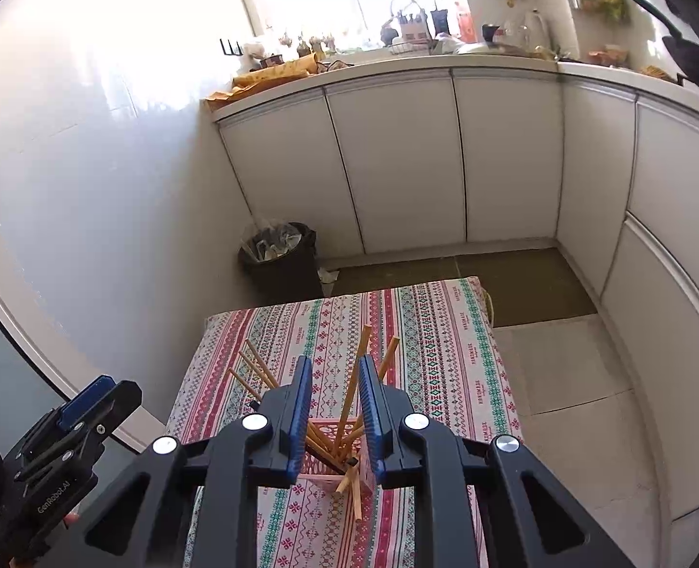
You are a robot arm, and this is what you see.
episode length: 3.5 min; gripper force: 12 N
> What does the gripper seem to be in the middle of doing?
It seems to be reaching for or arranging wooden-handled sticks or utensils in a small basket.
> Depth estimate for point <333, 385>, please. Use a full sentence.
From where the picture was taken, point <333, 385> is about 46.7 cm away.
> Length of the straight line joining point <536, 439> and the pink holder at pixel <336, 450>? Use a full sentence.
The actual distance between point <536, 439> and the pink holder at pixel <336, 450> is close to 56.9 cm.
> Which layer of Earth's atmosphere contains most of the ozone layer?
Most of the ozone layer is found in the stratosphere.
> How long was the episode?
3.5 minutes
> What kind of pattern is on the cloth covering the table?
It has colourful stripes filled with small decorative motifs in red, green and other colours on a pale background.
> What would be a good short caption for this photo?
Gripper over a kitchen table
